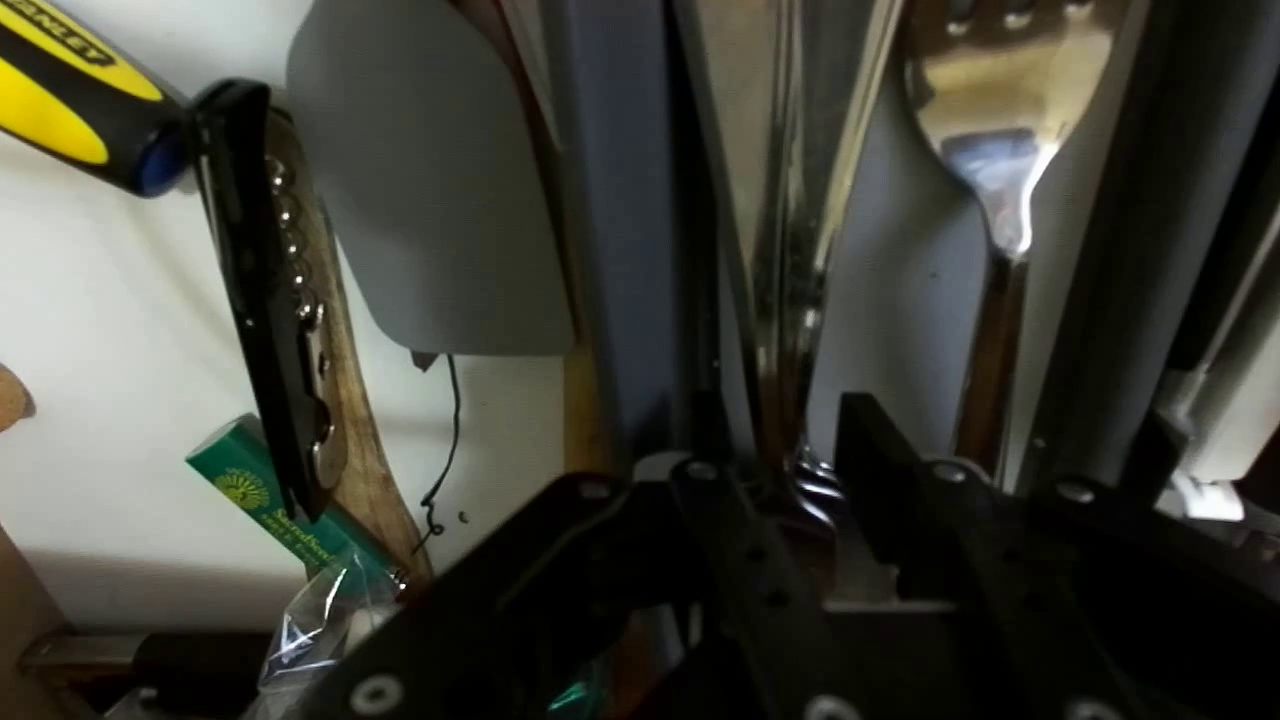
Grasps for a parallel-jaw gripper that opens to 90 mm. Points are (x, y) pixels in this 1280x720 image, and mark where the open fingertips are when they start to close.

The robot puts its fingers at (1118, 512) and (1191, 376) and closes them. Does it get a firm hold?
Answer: Yes

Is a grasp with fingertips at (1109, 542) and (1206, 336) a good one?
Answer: Yes

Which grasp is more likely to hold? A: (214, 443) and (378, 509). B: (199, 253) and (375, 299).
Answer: B

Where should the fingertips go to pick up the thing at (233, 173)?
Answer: [[197, 279], [393, 343]]

